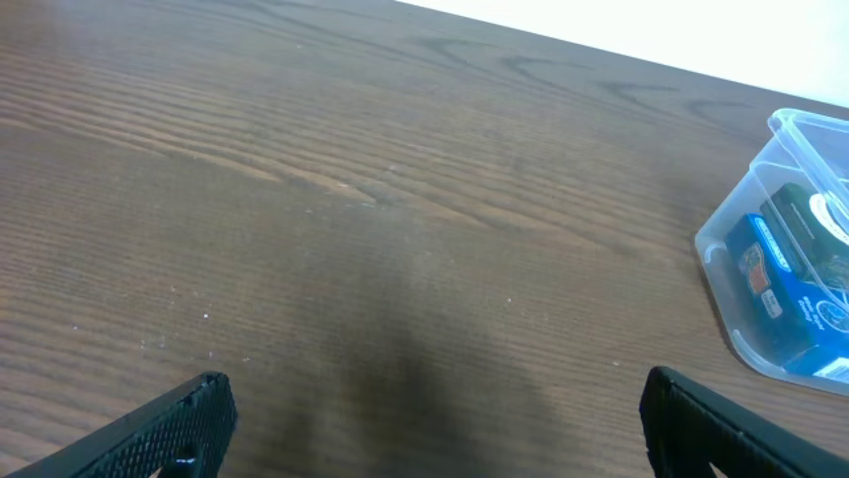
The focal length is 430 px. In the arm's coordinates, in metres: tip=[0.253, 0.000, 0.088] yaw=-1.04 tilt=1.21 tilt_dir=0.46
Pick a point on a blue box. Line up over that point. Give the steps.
Blue box: pixel (797, 333)
Spot straight below the gripper: below the picture
Offset right in the picture: about 0.201 m
Offset up in the picture: about 0.072 m
Picture right, in the arm's axes = (cos(yaw), sin(yaw)) = (cos(-1.04), sin(-1.04)) = (0.506, -0.862)
Picture up, in the arm's axes = (-sin(yaw), cos(yaw)) = (0.862, 0.506)
Move = offset right * picture right + offset up * picture up = 0.201 * (0.506, -0.862) + 0.072 * (0.862, 0.506) = (0.164, -0.137) m
Target = tip + move = (0.253, 0.000) + (0.164, -0.137) = (0.417, -0.137) m
Length of the move = sqrt(0.164^2 + (-0.137)^2) = 0.214 m
Already lined up (within 0.02 m)? 0.214 >= 0.02, so no
